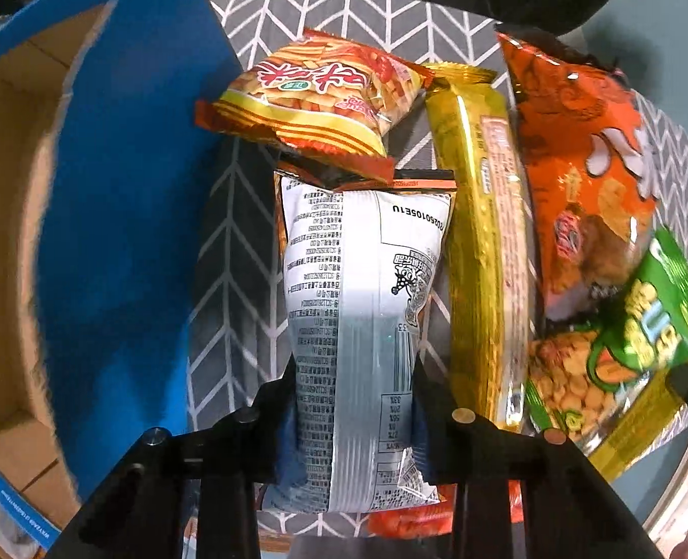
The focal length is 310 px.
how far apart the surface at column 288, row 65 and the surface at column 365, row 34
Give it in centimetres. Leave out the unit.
7.5
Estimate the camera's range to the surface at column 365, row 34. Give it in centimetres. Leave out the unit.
13.2
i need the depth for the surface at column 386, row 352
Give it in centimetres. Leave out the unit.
9.0
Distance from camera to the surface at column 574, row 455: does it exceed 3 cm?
yep
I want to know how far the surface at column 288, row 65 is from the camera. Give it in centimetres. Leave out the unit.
9.3
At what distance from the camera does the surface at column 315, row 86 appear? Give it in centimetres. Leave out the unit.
9.1
